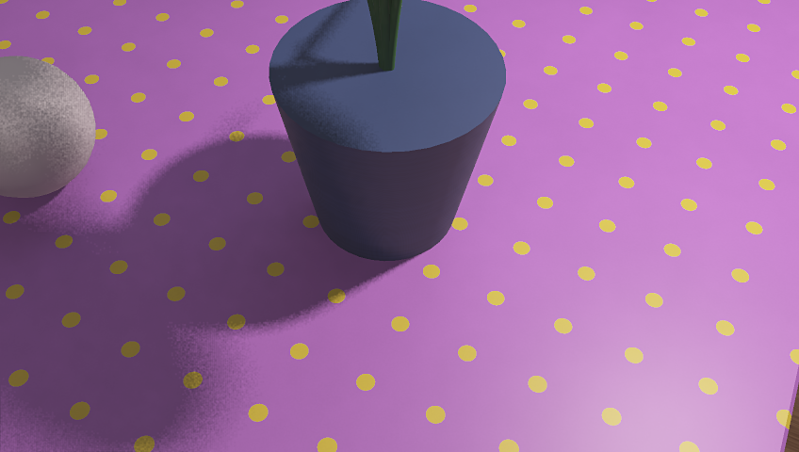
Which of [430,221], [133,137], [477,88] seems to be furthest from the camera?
[133,137]

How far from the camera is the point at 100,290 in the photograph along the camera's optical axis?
0.37 metres

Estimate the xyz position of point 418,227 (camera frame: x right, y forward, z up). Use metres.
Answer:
(0.009, 0.362, -0.001)

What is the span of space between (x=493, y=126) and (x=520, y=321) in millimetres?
125

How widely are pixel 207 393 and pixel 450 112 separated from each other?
0.501 ft

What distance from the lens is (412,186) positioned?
0.33m

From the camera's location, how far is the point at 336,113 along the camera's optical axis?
1.047ft

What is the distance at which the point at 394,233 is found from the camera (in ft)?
1.19

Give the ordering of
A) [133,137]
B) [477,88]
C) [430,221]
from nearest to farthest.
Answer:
[477,88]
[430,221]
[133,137]

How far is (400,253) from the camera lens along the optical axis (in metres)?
0.38

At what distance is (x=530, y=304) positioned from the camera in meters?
0.37

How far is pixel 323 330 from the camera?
14.14 inches

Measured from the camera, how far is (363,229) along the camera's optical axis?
14.19 inches

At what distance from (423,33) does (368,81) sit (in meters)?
0.04

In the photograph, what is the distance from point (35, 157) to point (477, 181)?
20.9cm

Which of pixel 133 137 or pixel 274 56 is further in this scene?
pixel 133 137

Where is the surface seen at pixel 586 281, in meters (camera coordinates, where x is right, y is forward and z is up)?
(0.087, 0.379, -0.026)

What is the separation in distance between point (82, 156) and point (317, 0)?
0.19 meters

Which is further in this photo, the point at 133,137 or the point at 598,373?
the point at 133,137

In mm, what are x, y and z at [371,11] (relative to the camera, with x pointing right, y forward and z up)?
(-11, 317, 83)

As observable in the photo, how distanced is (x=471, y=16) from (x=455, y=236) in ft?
0.57

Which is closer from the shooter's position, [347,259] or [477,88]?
[477,88]

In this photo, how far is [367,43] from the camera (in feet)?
1.14
